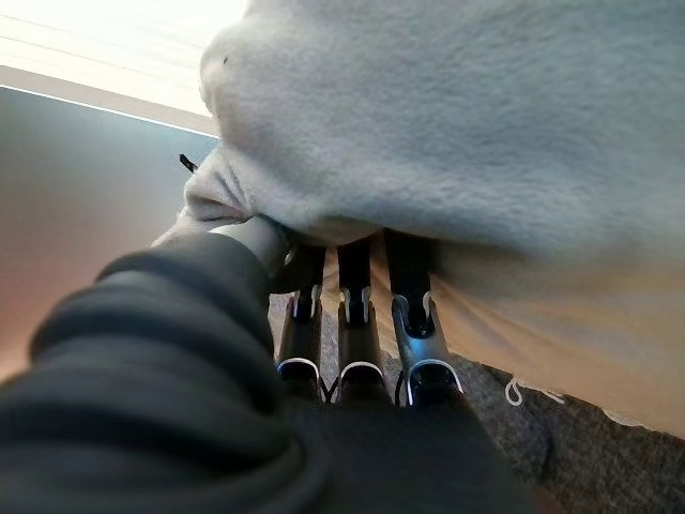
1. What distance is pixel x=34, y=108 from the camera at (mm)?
Around 730 mm.
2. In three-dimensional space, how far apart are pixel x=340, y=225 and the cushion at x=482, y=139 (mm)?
roughly 46 mm
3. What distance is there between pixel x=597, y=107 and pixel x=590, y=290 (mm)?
Roughly 48 mm.
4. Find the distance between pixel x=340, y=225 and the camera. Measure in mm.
The depth is 108 mm.
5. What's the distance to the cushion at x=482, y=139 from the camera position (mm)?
It's about 89 mm away.
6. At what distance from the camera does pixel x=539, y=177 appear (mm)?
That's 85 mm.
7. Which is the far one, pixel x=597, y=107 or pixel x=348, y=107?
Pixel x=348, y=107 is deeper.
